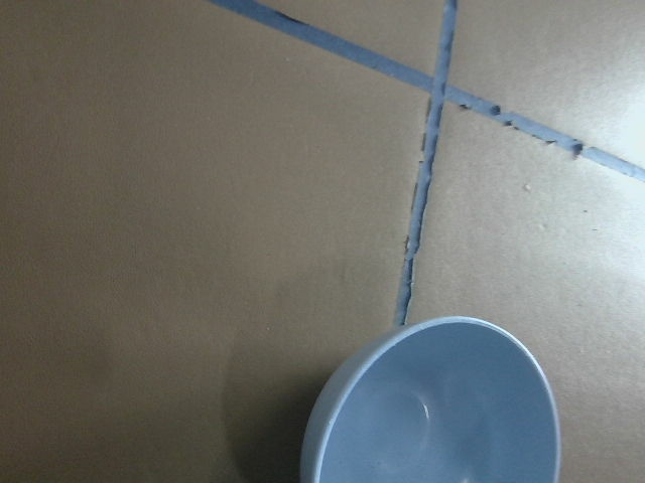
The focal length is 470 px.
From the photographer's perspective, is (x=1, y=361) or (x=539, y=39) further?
(x=539, y=39)

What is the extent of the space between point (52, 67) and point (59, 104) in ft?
0.05

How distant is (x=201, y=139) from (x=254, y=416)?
0.14 m

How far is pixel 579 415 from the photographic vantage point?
0.32 meters

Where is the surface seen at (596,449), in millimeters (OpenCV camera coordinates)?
(189, 142, 323)

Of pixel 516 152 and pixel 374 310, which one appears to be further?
pixel 516 152

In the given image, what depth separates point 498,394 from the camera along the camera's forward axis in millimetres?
242

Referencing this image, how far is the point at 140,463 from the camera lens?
0.672 ft

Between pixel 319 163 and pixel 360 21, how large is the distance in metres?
0.09

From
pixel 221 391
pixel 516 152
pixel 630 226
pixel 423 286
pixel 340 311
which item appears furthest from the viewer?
pixel 630 226

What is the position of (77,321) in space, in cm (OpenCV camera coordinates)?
(-10.4, 3.3, 19.8)

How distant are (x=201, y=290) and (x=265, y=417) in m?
0.07

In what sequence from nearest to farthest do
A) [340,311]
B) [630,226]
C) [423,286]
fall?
[340,311]
[423,286]
[630,226]

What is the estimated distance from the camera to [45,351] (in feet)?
0.63

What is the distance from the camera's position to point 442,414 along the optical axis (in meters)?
0.25

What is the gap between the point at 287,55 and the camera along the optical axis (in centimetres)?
24.4

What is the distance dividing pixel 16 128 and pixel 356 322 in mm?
180

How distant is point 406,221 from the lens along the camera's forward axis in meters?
0.27

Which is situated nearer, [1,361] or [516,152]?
[1,361]

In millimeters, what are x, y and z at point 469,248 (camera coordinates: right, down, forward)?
(89, 2, 287)

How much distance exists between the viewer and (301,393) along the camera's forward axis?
9.34 inches

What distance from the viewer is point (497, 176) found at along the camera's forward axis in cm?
29.9

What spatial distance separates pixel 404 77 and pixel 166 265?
0.558ft
